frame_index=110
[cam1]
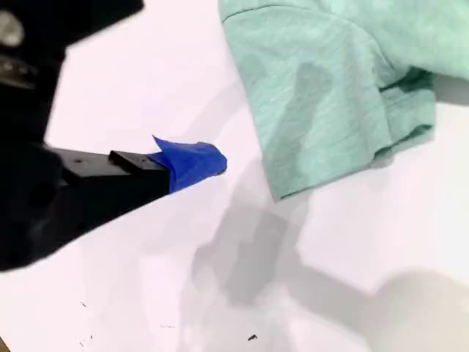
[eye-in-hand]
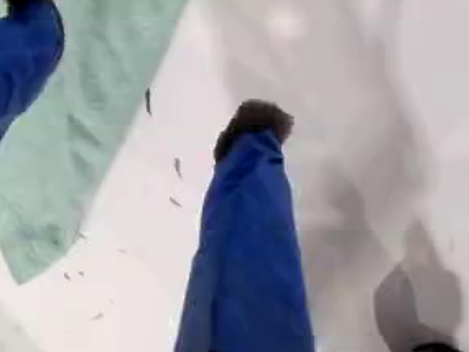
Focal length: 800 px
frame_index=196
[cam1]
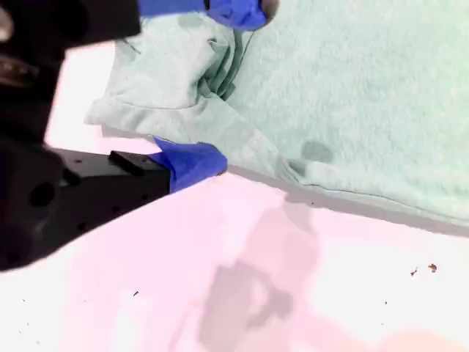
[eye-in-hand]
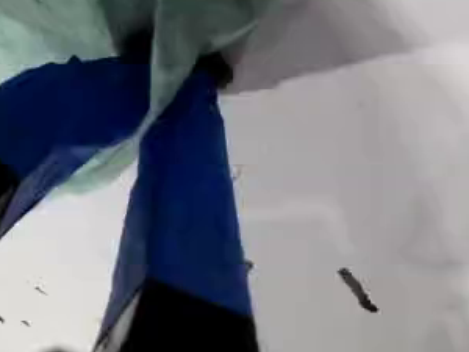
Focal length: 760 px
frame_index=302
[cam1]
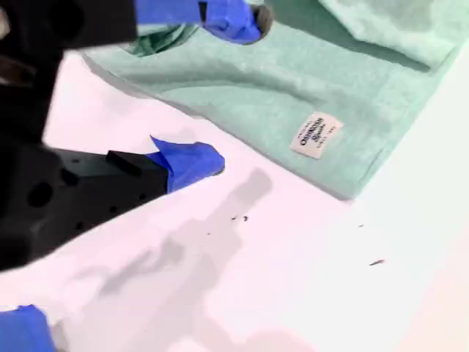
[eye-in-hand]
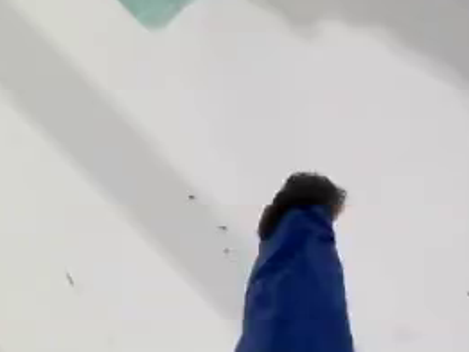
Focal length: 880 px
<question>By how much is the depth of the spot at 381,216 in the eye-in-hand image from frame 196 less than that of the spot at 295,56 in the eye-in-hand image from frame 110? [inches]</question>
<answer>4.6 inches.</answer>
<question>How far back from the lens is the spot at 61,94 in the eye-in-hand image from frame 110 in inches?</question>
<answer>13.3 inches.</answer>
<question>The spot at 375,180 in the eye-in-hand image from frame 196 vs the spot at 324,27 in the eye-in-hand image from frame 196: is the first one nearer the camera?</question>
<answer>Nope.</answer>
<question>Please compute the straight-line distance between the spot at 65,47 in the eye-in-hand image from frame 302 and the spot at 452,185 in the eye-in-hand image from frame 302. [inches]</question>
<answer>4.8 inches.</answer>
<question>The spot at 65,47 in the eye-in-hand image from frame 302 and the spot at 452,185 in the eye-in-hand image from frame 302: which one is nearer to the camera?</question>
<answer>The spot at 452,185 in the eye-in-hand image from frame 302.</answer>
